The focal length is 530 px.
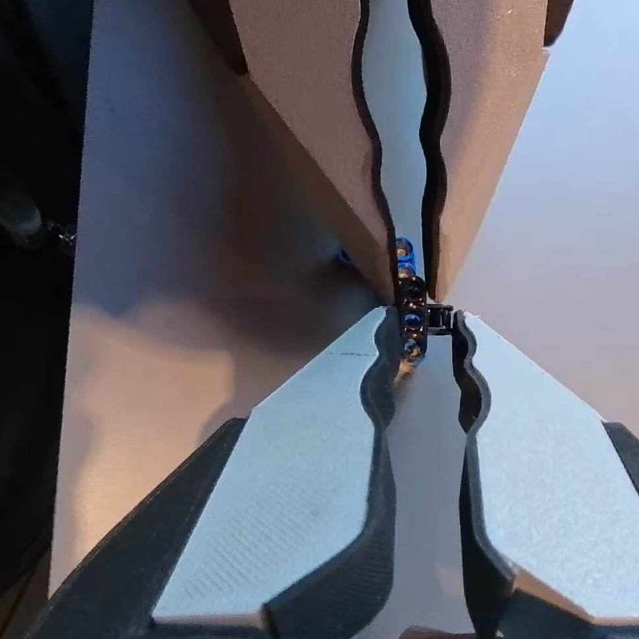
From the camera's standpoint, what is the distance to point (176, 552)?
0.074 m

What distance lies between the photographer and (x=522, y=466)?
78 mm

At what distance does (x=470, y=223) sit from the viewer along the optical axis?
0.128m

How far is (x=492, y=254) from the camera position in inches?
6.71

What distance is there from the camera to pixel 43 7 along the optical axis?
0.298m

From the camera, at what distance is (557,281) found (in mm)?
168

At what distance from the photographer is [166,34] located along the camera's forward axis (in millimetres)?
186

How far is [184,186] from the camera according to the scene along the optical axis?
178 mm

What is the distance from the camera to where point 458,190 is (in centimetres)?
12.1
